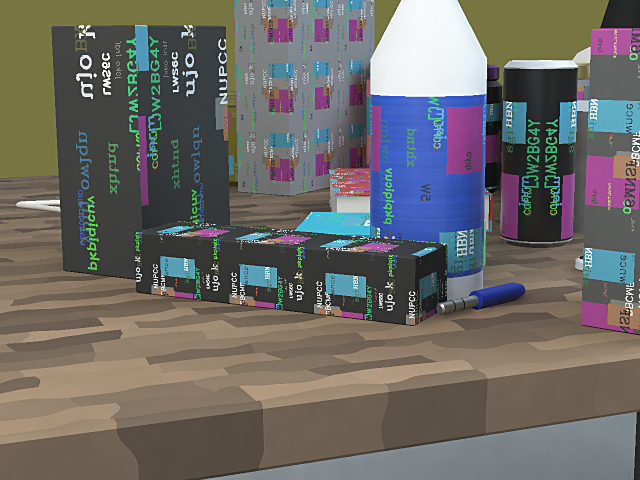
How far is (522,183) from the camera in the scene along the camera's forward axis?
2.650ft

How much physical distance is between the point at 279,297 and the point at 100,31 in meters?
0.21

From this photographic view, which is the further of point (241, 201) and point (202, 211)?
point (241, 201)

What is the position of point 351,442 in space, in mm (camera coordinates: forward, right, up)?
(491, 14, -89)

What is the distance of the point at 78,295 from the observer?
2.215 ft

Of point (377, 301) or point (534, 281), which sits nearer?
point (377, 301)

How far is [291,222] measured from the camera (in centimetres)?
93.6

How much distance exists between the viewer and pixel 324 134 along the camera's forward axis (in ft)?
3.72

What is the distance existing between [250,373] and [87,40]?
28.9 cm

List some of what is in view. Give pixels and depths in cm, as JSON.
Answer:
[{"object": "box", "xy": [294, 271], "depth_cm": 62.6}]

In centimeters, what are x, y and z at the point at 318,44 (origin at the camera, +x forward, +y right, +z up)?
(110.9, -0.1, 19.3)

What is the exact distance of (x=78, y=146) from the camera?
2.369ft

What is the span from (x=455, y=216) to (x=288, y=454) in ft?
0.69

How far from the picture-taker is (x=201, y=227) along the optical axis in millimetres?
689

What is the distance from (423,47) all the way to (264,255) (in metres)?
0.15

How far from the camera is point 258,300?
0.64 meters

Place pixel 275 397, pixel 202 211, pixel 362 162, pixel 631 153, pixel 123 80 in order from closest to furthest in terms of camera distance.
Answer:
pixel 275 397
pixel 631 153
pixel 123 80
pixel 202 211
pixel 362 162

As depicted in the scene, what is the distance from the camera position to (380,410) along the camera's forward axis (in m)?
0.49
